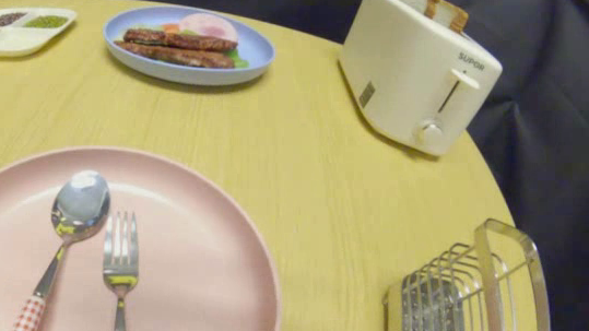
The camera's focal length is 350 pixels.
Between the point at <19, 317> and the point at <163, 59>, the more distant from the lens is the point at <163, 59>.
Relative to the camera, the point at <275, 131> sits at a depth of 13.6 inches.
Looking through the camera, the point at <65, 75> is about 11.7 inches away.
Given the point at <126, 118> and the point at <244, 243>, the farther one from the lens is the point at <126, 118>.
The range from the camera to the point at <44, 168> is 7.0 inches.
